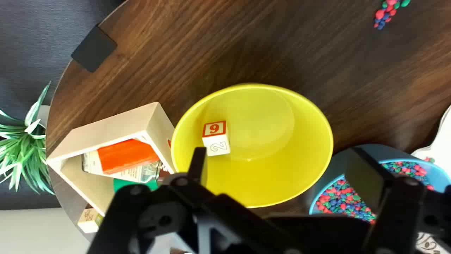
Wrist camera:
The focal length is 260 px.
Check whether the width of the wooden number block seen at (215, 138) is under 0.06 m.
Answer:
yep
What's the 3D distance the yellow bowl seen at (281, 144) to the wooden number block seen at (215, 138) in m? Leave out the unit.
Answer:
0.099
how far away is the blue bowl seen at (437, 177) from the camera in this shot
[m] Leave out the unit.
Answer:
0.320
